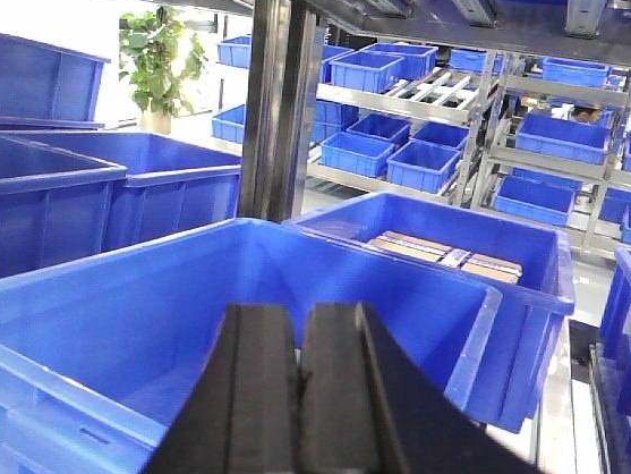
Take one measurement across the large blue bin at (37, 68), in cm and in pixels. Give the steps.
Actual size ≈ 15.5 cm
Edge pixels: (26, 117), (44, 43)
Apparent size = √((44 − 26)² + (117 − 43)²) = 76 px
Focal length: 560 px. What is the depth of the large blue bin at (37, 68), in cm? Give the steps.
Depth = focal length × actual size ÷ apparent size = 560 × 15.5 ÷ 76 = 114.2 cm
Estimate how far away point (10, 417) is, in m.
0.288
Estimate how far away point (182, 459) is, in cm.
7.2
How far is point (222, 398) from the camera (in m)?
0.086
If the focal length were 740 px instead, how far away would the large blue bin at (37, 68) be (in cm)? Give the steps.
Depth = focal length × actual size ÷ apparent size = 740 × 15.5 ÷ 76 = 150.9 cm
